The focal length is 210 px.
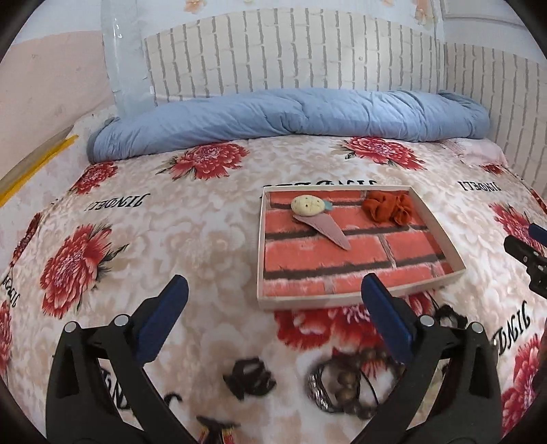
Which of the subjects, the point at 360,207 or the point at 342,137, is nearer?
the point at 360,207

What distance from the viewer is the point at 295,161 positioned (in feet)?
1.869

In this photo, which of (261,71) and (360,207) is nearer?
(360,207)

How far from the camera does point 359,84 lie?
94.5 cm

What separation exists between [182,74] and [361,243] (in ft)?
3.893

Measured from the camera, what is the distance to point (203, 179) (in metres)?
0.523

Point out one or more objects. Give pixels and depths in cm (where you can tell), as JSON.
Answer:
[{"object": "beaded bracelet", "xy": [345, 383]}, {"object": "black bow", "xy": [248, 374], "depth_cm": 16.5}, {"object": "flowered bedspread", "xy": [191, 219], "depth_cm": 39.9}, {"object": "shallow tray", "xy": [261, 239], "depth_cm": 31.4}, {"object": "rust-orange scrunchie", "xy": [388, 207], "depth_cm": 34.5}]

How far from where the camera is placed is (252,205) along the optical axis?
42.2cm

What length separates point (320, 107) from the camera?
2.278ft

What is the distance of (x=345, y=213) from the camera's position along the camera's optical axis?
38.6cm

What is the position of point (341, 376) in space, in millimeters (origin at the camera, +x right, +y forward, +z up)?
(71, 166, -167)

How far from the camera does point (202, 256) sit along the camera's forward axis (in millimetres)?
325

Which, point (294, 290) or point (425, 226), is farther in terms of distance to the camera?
point (425, 226)

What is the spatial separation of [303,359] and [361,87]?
1259 mm

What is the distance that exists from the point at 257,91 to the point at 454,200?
3.202ft

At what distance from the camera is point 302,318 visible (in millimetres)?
242

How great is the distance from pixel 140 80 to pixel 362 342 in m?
1.443

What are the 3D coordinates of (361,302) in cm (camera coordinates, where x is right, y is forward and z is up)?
(11.5, 24.4, -11.1)
